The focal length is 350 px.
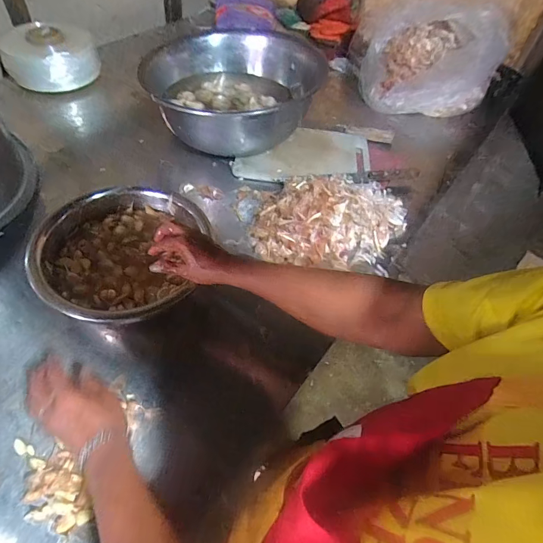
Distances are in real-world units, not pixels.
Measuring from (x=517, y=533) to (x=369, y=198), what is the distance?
71.0 centimetres

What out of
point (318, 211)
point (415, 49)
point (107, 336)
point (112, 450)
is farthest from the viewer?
point (415, 49)

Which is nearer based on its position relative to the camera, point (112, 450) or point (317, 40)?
point (112, 450)

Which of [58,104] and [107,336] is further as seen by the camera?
[58,104]

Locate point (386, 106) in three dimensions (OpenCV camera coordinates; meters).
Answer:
(0.339, -0.492, 1.088)

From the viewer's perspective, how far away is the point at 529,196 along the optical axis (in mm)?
1770

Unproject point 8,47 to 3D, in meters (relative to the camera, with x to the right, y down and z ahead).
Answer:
(-0.703, -0.598, 0.912)

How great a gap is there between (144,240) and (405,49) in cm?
101.1

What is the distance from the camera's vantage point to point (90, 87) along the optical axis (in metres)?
1.016

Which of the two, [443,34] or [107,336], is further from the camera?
[443,34]

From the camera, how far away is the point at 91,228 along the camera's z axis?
62.0 cm

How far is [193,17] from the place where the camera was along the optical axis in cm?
135.1

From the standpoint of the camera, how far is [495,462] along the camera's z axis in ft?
0.676

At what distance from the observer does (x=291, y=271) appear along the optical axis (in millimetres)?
485

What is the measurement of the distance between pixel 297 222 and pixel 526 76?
104.6 centimetres

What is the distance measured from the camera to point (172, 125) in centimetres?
81.2

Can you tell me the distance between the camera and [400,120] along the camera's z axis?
1111 mm

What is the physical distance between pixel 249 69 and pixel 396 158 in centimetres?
50.0

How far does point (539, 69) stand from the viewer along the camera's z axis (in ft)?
4.211

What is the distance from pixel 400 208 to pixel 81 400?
2.466 feet

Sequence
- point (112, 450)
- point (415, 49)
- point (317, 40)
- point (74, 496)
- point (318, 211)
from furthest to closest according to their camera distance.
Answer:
point (317, 40) > point (415, 49) > point (318, 211) > point (74, 496) > point (112, 450)

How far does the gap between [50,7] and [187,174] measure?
0.807 m

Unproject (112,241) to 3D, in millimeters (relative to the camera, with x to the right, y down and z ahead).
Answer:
(-289, -54, 618)
